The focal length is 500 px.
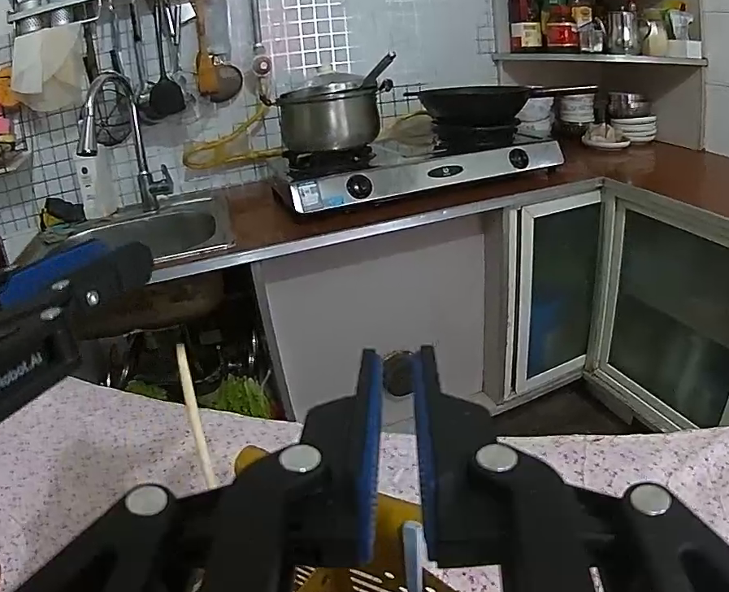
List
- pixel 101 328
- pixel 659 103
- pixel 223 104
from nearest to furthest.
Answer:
pixel 101 328 → pixel 223 104 → pixel 659 103

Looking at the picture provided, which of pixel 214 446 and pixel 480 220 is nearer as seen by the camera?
pixel 214 446

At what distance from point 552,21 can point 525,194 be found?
747 mm

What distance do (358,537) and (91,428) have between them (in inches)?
21.77

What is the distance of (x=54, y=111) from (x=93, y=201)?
0.306 metres

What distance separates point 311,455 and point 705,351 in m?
1.291

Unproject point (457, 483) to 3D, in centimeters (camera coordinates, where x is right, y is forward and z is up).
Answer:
(1.5, 7.7, -3.1)

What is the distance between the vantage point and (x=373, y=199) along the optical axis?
1068 millimetres

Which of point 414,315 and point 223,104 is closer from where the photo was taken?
point 414,315

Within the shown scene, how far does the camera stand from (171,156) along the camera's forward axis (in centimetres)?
131.5

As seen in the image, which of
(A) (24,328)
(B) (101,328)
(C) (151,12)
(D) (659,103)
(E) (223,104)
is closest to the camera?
(A) (24,328)

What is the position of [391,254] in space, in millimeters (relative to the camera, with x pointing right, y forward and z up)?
(61, 1137, 93)

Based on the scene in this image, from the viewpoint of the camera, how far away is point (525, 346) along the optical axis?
52.66 inches

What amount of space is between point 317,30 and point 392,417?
1142 millimetres

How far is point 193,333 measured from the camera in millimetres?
1458

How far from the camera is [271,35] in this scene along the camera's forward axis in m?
1.306

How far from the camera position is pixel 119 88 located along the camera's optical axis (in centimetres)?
114.9

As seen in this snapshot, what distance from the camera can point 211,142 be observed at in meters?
1.352

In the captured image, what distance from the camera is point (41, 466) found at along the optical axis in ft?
1.462

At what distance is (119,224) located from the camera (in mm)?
1227

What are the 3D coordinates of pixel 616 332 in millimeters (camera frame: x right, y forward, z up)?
(739, 1350, -124)

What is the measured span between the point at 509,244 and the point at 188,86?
0.969 m

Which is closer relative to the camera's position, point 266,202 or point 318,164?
point 318,164
